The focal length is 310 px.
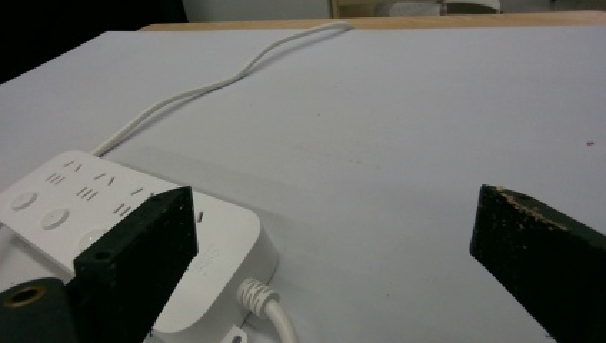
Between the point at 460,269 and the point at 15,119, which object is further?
the point at 15,119

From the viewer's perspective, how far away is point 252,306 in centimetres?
13.5

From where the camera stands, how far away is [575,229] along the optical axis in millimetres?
64

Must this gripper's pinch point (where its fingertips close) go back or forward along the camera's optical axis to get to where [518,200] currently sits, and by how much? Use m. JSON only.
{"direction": "back", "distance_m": 0.036}

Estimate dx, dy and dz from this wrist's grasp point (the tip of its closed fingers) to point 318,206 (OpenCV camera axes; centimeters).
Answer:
(0.1, 1.6, 8.4)

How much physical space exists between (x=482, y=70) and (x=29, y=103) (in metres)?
0.547

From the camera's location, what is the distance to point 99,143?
1.000 ft

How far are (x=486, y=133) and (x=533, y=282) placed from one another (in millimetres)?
172

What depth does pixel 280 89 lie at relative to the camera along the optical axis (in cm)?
31.5

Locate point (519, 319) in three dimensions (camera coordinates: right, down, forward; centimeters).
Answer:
(9.3, 6.3, 13.2)

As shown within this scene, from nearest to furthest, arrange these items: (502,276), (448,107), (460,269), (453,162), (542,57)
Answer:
1. (502,276)
2. (460,269)
3. (453,162)
4. (448,107)
5. (542,57)

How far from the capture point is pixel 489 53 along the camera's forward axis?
0.292 meters

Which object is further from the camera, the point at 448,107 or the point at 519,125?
the point at 448,107

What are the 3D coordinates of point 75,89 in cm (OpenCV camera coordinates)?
(-31.1, -11.2, 42.1)

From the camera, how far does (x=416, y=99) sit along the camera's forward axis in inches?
10.28

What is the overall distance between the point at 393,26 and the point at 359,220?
0.981 feet

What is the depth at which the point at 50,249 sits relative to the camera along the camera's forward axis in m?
0.170

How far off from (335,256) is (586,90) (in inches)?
9.02

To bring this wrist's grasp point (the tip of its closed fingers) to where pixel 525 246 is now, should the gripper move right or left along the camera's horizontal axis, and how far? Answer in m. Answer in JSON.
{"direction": "right", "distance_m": 0.044}

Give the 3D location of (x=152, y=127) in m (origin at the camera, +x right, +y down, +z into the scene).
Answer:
(-0.148, -0.043, 0.306)

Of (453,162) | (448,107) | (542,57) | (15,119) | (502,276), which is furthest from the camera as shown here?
(15,119)

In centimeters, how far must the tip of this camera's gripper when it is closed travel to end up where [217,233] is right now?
7.1

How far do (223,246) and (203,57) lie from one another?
0.342 meters

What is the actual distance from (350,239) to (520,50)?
10.11 inches

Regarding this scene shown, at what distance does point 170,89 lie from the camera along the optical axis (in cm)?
36.4

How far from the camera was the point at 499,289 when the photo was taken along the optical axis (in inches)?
5.58

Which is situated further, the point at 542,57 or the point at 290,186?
the point at 542,57
